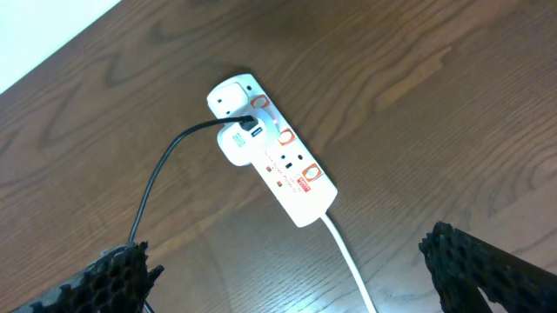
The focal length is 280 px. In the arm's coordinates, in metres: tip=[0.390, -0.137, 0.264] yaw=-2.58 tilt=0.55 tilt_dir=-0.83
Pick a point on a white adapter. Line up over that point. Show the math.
White adapter: at (264, 143)
Spot straight below the gripper: (300, 207)
Offset right in the picture ≈ -0.039 m
Offset up in the picture ≈ 0.073 m
Picture right, in the arm's axes = (cos(yaw), sin(yaw)) = (cos(-2.58), sin(-2.58)) = (-0.846, -0.533)
Picture up, in the arm's axes = (-sin(yaw), cos(yaw)) = (0.533, -0.846)
Move = offset right * picture right + offset up * picture up = -0.039 * (-0.846, -0.533) + 0.073 * (0.533, -0.846) = (0.072, -0.041) m
New position = tip + move = (0.390, -0.137) + (0.072, -0.041) = (0.462, -0.178) m
Length of the move = sqrt(0.072^2 + (-0.041)^2) = 0.083 m
Lined up already (within 0.02 m)? 0.083 >= 0.02, so no
